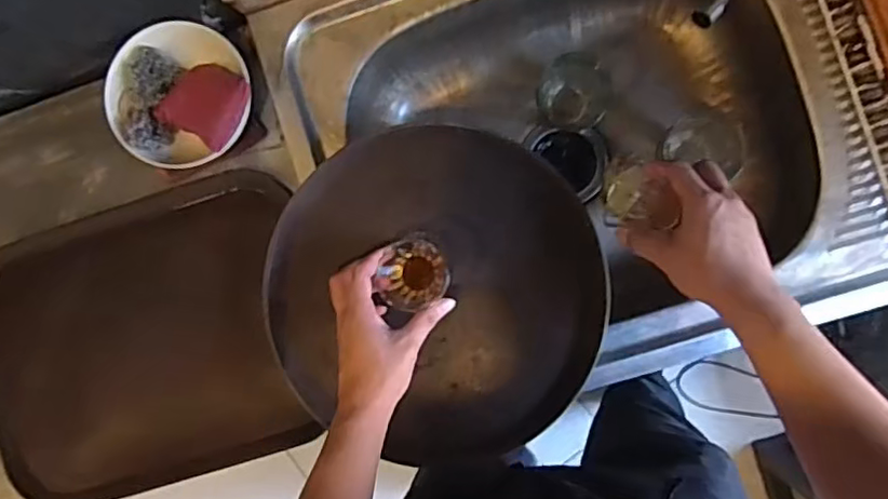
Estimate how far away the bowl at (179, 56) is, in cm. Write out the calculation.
Endpoints: (176, 19), (176, 170)
True size ~ 15.5 cm
Size in the image = 170 - 19 = 151 px
Focal length ~ 660 px
Depth = focal length * true size / size in the image = 660 * 15.5 / 151 = 67.7 cm
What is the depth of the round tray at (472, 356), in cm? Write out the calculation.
Endpoints: (263, 295), (610, 295)
True size ~ 35.5 cm
Size in the image = 610 - 263 = 347 px
Depth = focal length * true size / size in the image = 660 * 35.5 / 347 = 67.5 cm
